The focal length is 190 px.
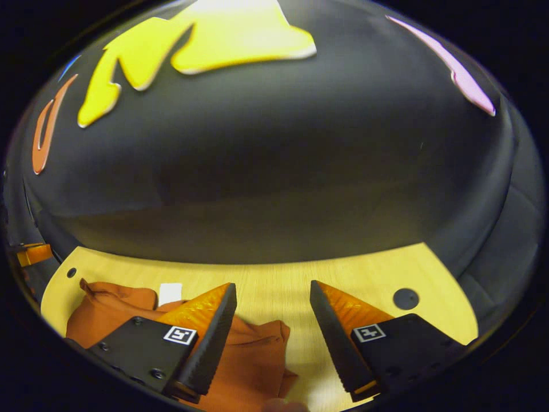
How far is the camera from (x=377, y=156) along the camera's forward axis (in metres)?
0.20

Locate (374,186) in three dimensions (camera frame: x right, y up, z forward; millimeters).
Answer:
(137, 30, 223)

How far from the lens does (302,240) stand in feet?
0.96

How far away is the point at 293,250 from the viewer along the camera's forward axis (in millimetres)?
311

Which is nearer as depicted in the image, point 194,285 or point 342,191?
point 342,191

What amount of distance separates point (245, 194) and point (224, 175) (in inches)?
1.50

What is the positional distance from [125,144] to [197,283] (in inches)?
11.89

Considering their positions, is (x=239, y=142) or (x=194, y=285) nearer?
(x=239, y=142)

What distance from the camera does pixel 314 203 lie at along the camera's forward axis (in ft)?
0.79

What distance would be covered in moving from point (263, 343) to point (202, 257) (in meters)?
0.21

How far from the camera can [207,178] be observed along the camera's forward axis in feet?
0.70

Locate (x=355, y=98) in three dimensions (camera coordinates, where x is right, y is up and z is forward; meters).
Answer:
(0.089, 0.133, 0.153)

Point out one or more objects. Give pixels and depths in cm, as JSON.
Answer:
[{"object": "table", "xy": [277, 283], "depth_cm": 29.9}, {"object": "white tag", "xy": [170, 293], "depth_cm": 27.7}]

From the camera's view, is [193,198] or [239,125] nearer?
[239,125]

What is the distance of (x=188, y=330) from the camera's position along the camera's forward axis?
62 millimetres

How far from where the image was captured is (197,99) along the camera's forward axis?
0.504 ft

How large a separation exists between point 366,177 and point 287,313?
25.1 cm

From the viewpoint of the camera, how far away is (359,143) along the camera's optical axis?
18.6 centimetres
